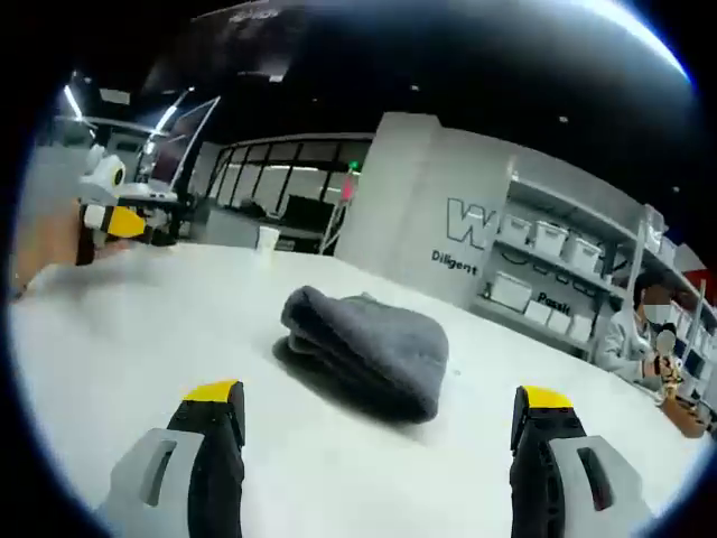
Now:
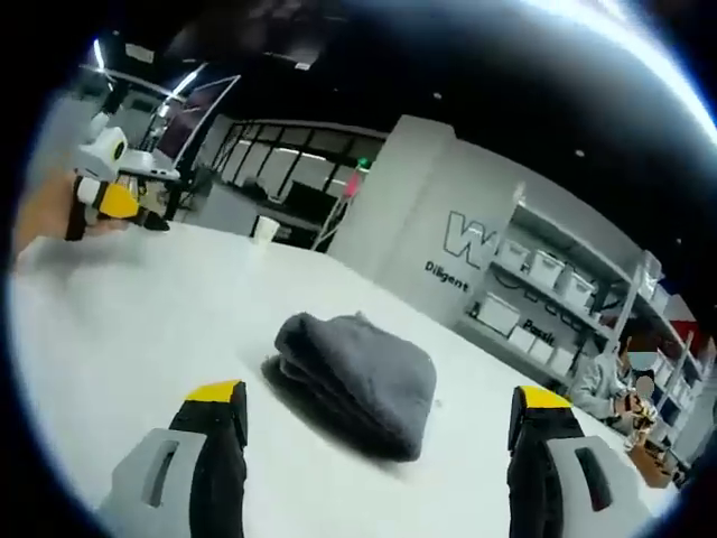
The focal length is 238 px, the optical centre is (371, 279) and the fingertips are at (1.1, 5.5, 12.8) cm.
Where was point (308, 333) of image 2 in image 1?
[312, 305]
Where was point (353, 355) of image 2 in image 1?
[358, 322]
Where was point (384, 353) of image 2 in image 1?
[392, 322]
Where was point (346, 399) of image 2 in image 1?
[355, 362]
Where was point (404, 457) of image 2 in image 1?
[420, 416]
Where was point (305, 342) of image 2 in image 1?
[309, 313]
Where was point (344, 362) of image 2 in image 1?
[349, 327]
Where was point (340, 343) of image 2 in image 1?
[344, 312]
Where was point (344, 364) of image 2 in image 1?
[349, 329]
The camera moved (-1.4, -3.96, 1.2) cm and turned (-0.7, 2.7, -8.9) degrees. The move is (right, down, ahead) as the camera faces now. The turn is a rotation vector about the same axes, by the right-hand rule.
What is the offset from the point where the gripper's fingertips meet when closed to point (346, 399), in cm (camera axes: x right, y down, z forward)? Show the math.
In image 1: (355, 362)
Lens distortion: too large to triangulate
Depth: about 19.6 cm
Right of the camera: about -2.2 cm
Down from the camera: about 10.9 cm
Offset = (right, down, depth) - fingertips = (-2.2, 10.9, 19.6) - (1.1, 5.5, 12.8) = (-3.3, 5.4, 6.8) cm
Is that point where the fingertips would close? no
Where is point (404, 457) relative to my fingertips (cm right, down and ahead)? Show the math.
In image 1: (420, 416)
Lens distortion: too large to triangulate
Depth: about 17.7 cm
Right of the camera: about 3.2 cm
Down from the camera: about 16.8 cm
Offset = (right, down, depth) - fingertips = (3.2, 16.8, 17.7) - (1.1, 5.5, 12.8) = (2.1, 11.3, 4.9) cm
Is that point where the fingertips would close? no
